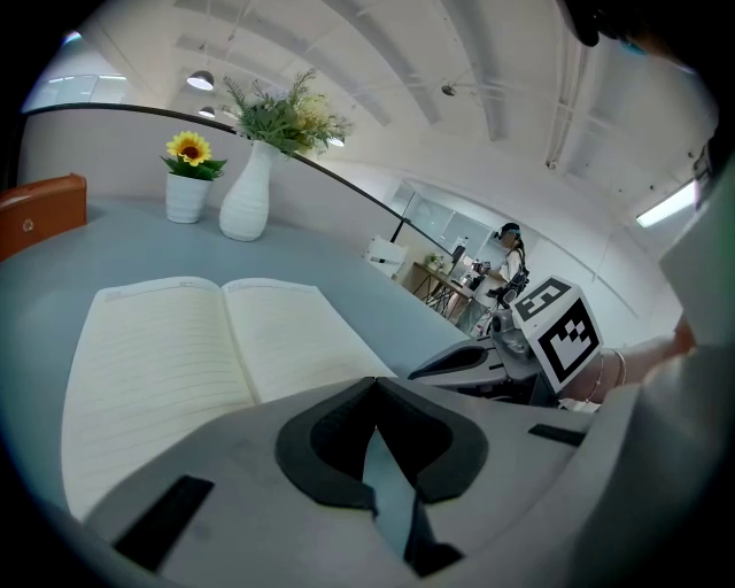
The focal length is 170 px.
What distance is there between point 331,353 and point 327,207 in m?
0.696

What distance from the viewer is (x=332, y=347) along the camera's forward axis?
19.2 cm

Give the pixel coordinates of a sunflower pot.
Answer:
(186, 196)

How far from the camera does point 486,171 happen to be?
255.9 cm

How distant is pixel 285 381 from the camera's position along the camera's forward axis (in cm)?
12.9

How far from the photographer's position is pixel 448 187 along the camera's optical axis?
9.947 feet

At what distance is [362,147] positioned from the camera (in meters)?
4.027

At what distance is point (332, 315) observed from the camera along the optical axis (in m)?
0.247

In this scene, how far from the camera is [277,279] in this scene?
25.5cm

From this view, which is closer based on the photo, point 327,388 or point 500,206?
point 327,388

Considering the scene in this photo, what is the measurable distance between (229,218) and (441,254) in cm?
209.0

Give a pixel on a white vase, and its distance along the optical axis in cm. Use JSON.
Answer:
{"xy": [247, 194], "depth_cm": 26.8}

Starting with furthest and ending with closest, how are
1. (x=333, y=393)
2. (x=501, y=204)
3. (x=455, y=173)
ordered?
1. (x=455, y=173)
2. (x=501, y=204)
3. (x=333, y=393)

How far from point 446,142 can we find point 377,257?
156.65 inches

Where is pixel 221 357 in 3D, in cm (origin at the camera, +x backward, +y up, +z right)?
(-10.6, -5.1, -11.7)

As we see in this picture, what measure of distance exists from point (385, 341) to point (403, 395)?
172 millimetres

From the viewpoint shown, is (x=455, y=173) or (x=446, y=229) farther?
(x=446, y=229)

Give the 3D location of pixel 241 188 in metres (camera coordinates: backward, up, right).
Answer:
(-0.259, 0.201, -0.250)

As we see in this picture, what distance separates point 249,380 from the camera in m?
0.112
